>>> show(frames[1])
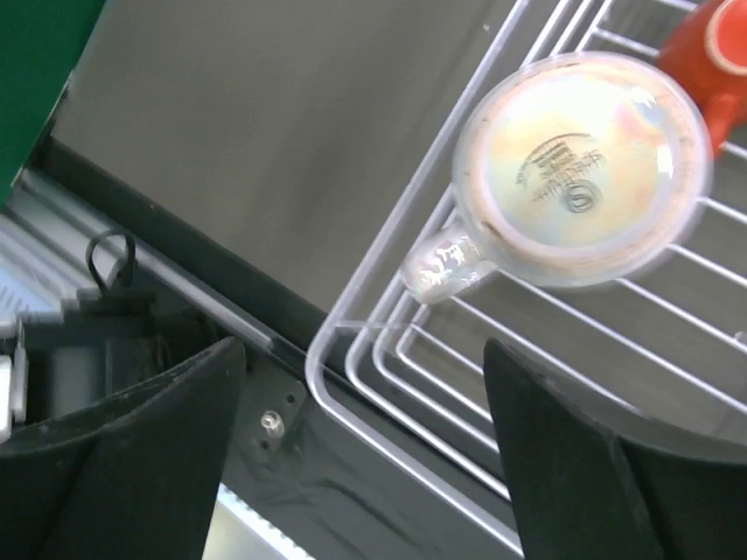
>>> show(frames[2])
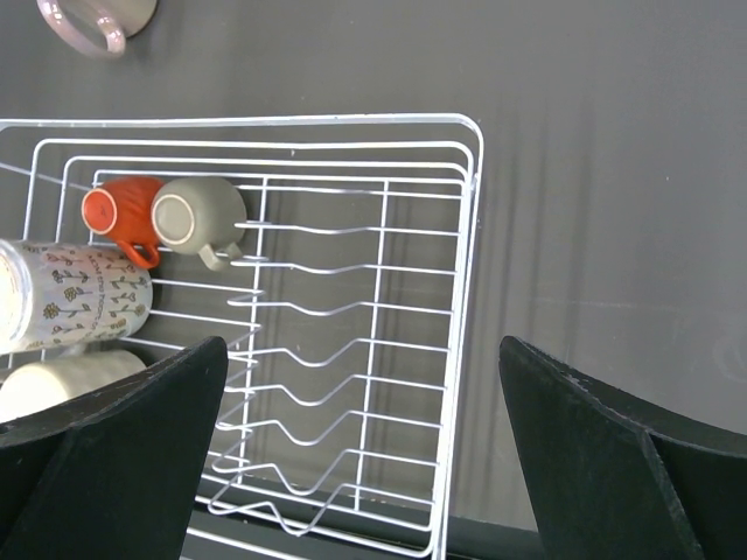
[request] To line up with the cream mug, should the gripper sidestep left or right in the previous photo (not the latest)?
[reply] right
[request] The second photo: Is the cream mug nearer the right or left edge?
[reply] left
